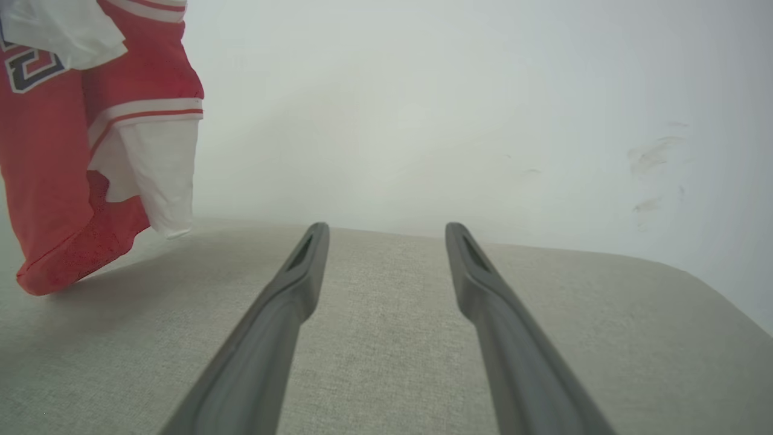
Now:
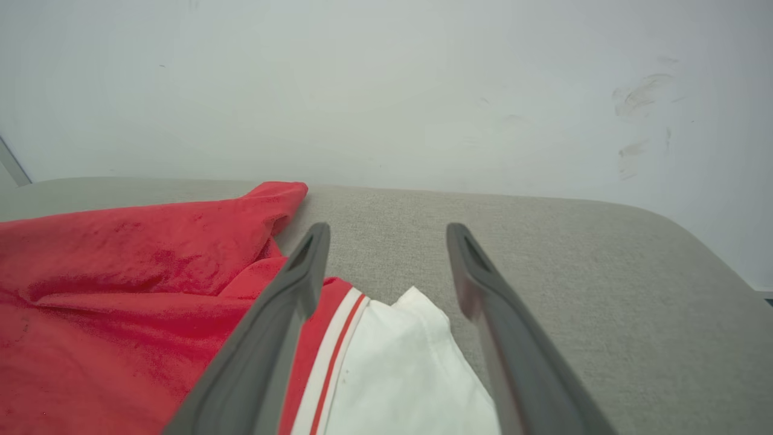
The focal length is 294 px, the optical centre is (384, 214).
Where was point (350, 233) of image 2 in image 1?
[386, 279]
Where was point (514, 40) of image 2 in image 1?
[534, 103]
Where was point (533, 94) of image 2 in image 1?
[551, 151]
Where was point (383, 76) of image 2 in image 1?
[410, 129]
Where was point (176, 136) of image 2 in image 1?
[206, 173]
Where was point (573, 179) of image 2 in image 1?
[590, 232]
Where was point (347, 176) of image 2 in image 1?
[369, 219]
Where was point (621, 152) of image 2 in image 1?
[635, 208]
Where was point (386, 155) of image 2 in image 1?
[408, 201]
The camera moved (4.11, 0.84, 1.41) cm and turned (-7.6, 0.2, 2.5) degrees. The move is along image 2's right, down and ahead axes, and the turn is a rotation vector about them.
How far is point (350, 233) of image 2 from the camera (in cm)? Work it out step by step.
In image 1: (386, 279)
Lens distortion: small
Corrected for the turn = (386, 279) rotated by (7.6, -0.2, -2.5) degrees = (387, 239)
Disparity in x = 387 - 350 = 37 px
Pixels from centre = 387 - 384 = 3 px
Depth = (focal length * move right - pixels from centre * move ahead) / disparity = (294 * 4.11 - 3 * 1.41) / 37 = (1208.34 - 4.23) / 37 = 1204.11 / 37 = 32.5 cm
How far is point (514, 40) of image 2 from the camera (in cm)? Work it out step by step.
In image 1: (534, 103)
Lens distortion: small
Corrected for the turn = (534, 103) rotated by (7.6, -0.2, -2.5) degrees = (536, 49)
Disparity in x = 536 - 514 = 22 px
Pixels from centre = 536 - 384 = 152 px
Depth = (focal length * move right - pixels from centre * move ahead) / disparity = (294 * 4.11 - 152 * 1.41) / 22 = (1208.34 - 214.32) / 22 = 994.02 / 22 = 45.2 cm
